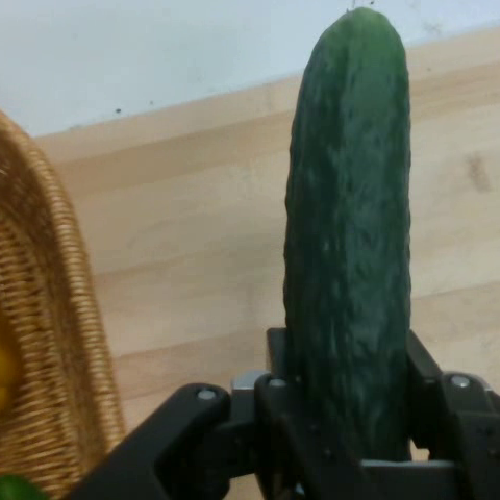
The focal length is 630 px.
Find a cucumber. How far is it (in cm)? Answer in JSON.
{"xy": [347, 281], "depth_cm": 14.5}
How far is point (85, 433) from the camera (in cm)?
33.4
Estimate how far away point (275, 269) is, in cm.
34.8
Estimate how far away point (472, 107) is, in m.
0.354
